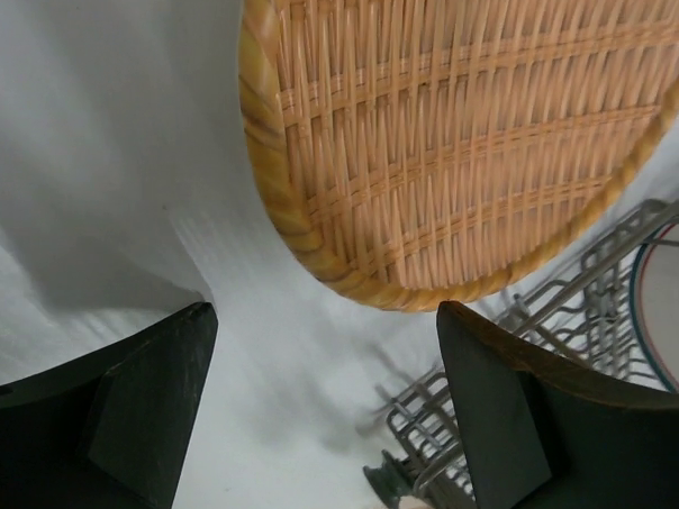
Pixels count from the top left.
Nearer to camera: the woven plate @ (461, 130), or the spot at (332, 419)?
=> The woven plate @ (461, 130).
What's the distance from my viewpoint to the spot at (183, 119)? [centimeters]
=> 11.3 cm.
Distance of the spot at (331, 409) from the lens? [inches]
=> 8.4 in.
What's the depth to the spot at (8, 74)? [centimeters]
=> 9.3 cm.
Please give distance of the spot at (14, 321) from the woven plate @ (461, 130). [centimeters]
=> 14.4 cm.
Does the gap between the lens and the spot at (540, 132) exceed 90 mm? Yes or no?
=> Yes.
